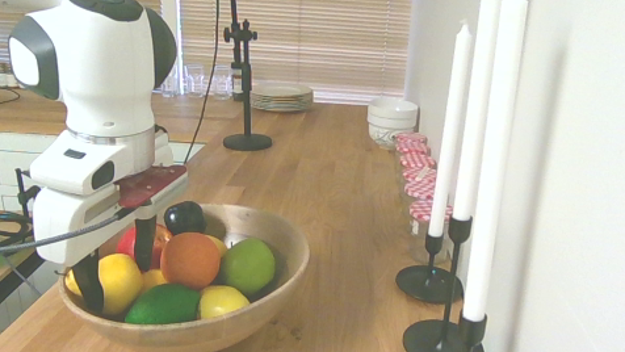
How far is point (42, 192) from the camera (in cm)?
49.7
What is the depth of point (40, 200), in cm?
49.4
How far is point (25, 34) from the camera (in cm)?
51.5
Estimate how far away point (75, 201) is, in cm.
49.0
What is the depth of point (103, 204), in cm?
54.5
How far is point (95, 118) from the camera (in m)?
0.506
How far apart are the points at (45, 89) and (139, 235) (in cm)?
21.8
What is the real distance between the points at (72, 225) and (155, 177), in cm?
14.1
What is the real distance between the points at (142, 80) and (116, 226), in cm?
17.3
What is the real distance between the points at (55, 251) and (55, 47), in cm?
20.0
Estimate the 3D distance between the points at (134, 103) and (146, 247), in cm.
22.3
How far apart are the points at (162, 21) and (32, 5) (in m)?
0.202
